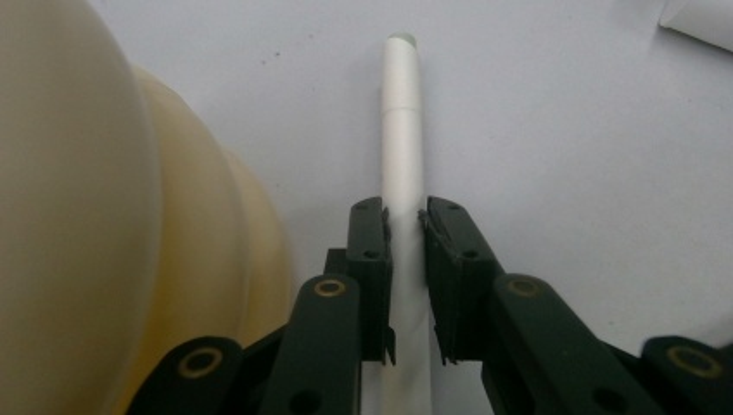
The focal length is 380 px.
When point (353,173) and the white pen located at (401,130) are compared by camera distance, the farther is point (353,173).
